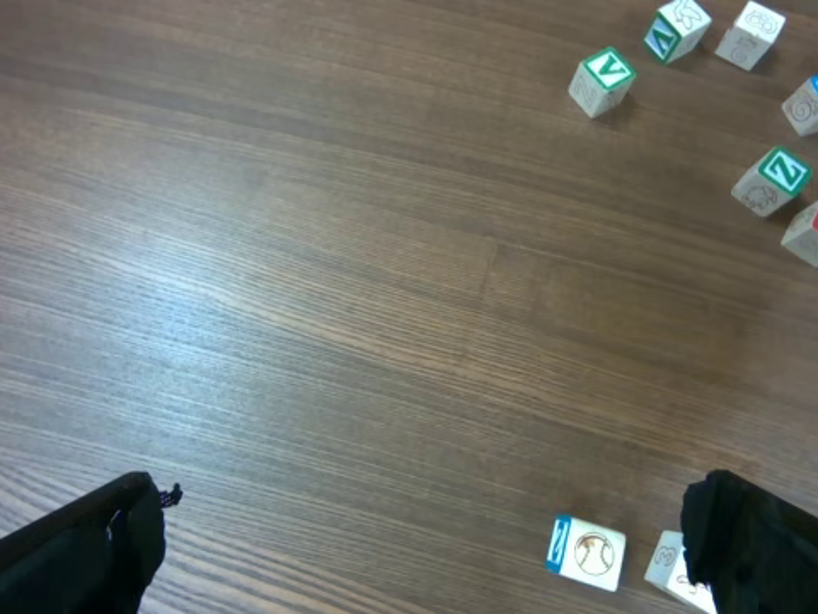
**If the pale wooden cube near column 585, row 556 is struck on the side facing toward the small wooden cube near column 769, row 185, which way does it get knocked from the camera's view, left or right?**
Left

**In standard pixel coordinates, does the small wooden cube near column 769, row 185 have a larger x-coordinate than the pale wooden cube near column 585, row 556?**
Yes

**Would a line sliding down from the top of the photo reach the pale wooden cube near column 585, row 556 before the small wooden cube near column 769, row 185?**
No

